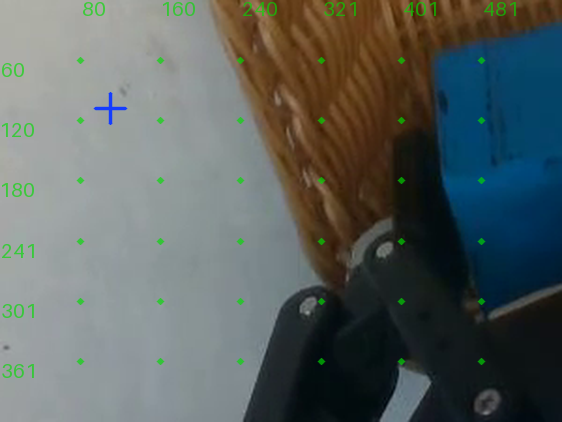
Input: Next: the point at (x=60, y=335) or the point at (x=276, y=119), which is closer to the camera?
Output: The point at (x=276, y=119) is the nearer one.
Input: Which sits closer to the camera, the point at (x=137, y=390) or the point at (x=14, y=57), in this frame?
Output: The point at (x=14, y=57) is the nearer one.
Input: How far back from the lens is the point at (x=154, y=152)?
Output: 353 millimetres, roughly.
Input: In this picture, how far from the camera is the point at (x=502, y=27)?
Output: Approximately 310 millimetres.
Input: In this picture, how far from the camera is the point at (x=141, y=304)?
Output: Estimated at 385 millimetres.
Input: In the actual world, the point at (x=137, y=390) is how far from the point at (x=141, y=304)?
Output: Just about 38 millimetres.
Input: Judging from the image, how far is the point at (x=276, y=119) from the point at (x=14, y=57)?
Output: Roughly 100 millimetres in a straight line.
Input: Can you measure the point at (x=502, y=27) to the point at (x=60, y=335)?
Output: Around 183 millimetres.
